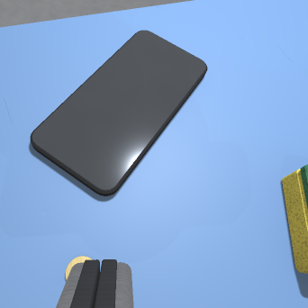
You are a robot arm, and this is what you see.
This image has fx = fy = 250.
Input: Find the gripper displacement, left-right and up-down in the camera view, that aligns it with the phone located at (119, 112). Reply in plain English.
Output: The planar move that aligns the end effector with the phone located at (119, 112) is 7 millimetres to the right and 77 millimetres up.
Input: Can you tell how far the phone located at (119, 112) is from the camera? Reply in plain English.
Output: The z-distance from the camera to the phone located at (119, 112) is 177 millimetres.
